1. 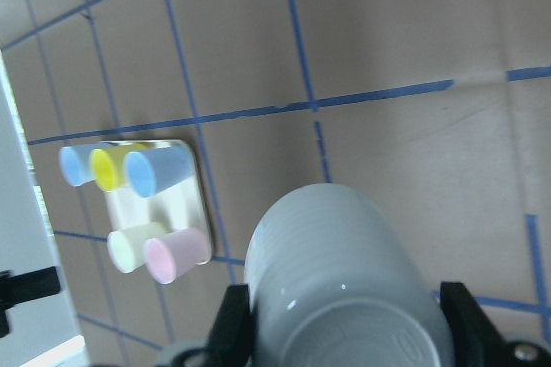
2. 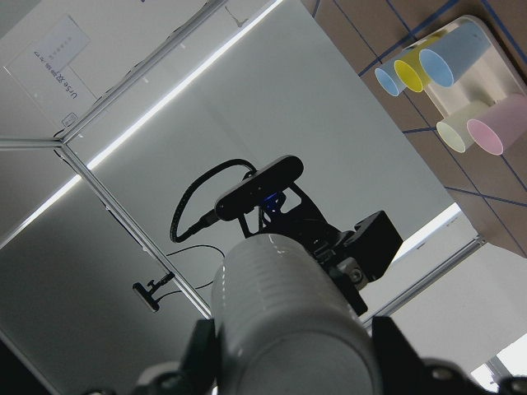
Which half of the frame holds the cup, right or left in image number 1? left
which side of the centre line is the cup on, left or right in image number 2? right
